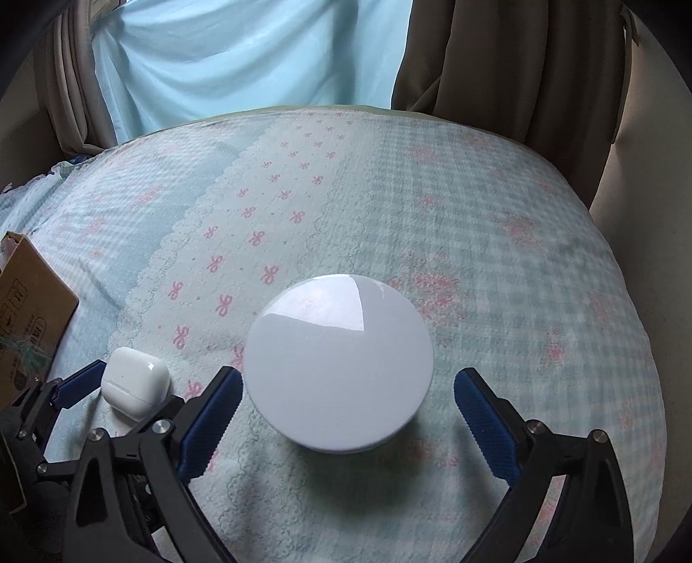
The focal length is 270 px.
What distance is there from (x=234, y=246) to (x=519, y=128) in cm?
55.8

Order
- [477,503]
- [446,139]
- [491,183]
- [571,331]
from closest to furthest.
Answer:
[477,503]
[571,331]
[491,183]
[446,139]

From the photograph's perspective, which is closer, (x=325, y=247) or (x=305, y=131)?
(x=325, y=247)

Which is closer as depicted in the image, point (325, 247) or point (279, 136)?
point (325, 247)

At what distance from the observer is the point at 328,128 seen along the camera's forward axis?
32.1 centimetres

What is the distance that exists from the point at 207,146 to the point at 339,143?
0.733ft

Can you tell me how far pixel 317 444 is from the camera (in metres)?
0.070

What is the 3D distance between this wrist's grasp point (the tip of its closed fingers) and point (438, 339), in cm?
5.1

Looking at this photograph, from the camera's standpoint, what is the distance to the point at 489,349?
130 mm

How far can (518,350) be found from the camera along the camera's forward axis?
128 millimetres

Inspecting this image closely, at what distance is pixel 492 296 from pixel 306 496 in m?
0.155

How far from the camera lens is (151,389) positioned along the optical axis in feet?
0.366

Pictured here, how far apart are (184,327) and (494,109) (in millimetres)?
588

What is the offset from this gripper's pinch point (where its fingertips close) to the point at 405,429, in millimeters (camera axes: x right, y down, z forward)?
(27, 26, -19)

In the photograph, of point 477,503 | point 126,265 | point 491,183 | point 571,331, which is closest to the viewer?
point 477,503

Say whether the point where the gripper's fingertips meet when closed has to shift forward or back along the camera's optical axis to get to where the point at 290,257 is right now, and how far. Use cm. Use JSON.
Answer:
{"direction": "forward", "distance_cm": 5.1}

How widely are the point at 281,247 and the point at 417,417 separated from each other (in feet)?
0.472

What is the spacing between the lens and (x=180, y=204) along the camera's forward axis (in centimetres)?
23.7

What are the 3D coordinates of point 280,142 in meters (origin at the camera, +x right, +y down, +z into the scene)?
(-0.088, -0.205, 0.303)

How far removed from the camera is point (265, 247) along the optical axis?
188 mm

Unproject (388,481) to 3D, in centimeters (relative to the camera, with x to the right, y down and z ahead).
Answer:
(1.9, 8.4, 9.6)

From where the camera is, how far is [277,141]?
30.7 centimetres

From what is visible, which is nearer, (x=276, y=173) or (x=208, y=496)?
(x=208, y=496)

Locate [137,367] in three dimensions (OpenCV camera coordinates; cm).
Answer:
(-12.7, 4.4, 11.9)

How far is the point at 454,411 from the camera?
0.113m

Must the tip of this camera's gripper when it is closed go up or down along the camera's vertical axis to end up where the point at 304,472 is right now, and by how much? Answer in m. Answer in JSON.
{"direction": "down", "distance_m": 0.045}
